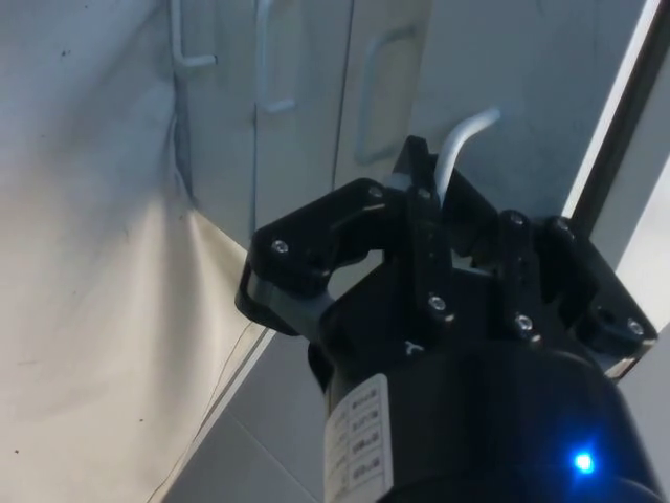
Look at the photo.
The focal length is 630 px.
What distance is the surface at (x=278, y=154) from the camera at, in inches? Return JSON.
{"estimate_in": 16.4}

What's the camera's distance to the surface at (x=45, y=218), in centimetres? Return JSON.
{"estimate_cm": 45.2}

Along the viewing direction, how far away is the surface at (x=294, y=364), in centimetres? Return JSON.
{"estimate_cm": 142.0}

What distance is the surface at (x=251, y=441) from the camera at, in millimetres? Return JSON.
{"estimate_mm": 1428}

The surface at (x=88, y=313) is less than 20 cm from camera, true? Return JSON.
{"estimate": false}

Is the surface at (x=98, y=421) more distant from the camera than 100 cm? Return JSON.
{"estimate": false}

